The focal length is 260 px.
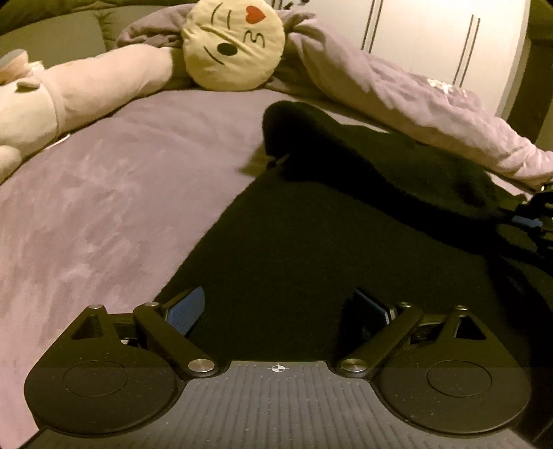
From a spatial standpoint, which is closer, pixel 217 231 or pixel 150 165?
pixel 217 231

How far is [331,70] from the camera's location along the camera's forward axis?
504 mm

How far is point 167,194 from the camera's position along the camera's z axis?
225mm

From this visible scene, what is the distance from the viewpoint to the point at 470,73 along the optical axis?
4.372 ft

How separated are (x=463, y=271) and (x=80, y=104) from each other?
1.747 feet

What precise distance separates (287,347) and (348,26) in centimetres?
223.4

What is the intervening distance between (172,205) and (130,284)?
0.281ft

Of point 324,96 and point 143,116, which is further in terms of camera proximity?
point 324,96

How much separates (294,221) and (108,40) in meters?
1.159

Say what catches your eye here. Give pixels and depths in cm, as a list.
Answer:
- black knit garment (311, 242): 17.4 cm
- round cream emoji pillow (233, 45): 48.4 cm
- rolled purple duvet (397, 93): 48.4 cm
- long pink plush toy (80, 90): 27.4 cm
- purple bed cover (104, 190): 21.3 cm

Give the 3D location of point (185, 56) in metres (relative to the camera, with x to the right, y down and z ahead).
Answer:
(-0.207, -0.391, 0.465)

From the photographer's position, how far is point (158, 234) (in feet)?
0.610

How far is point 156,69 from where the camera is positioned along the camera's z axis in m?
0.446

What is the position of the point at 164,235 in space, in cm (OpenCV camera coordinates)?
(-8.7, 0.5, 18.7)

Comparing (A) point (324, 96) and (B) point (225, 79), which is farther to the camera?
(A) point (324, 96)

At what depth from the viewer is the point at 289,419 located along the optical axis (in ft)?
0.142

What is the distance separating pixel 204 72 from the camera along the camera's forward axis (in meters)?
0.497

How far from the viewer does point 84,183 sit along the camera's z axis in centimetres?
21.6
